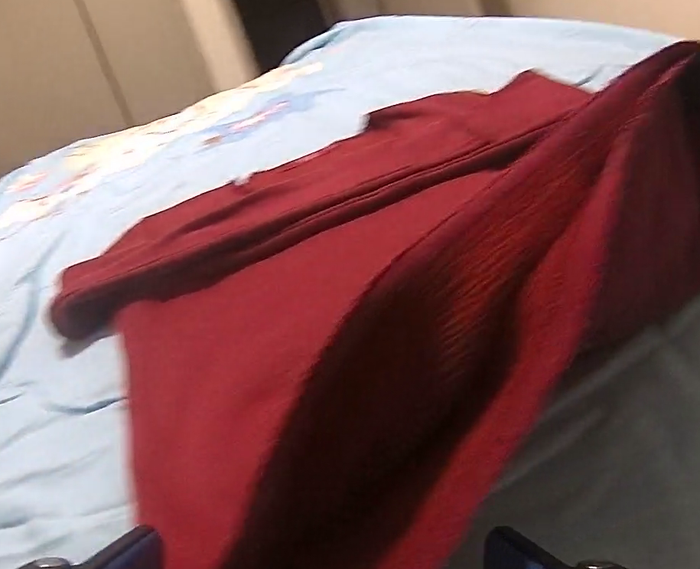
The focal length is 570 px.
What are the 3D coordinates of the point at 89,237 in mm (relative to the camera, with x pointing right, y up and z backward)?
(-314, 67, -649)

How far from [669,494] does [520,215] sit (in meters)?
0.104

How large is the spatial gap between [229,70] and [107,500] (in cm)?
301.0

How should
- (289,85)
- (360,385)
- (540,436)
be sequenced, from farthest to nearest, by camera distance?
(289,85) → (540,436) → (360,385)

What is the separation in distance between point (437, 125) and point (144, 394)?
36.1cm

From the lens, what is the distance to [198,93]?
289.2 centimetres

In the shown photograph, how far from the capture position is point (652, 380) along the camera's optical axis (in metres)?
0.191

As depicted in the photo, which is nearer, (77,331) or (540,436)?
(540,436)

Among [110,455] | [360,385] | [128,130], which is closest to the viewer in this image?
[360,385]

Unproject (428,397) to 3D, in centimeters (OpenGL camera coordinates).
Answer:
(1.8, -2.6, -13.0)

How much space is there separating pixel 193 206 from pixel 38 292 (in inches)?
7.25

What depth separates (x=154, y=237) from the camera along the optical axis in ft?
1.661

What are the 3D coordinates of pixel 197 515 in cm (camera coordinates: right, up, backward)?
(-5.3, -7.9, -18.2)

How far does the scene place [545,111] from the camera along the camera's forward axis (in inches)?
17.81

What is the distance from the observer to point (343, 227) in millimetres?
392

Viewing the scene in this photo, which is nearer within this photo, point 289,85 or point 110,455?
point 110,455

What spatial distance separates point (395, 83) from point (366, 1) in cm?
348.2

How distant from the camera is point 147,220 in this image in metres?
0.548

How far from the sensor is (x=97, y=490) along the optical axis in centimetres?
22.9

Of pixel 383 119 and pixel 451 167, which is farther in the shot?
pixel 383 119

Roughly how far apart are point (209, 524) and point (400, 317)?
0.105m

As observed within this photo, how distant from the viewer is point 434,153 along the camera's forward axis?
0.447m

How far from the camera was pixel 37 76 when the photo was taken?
8.513 ft
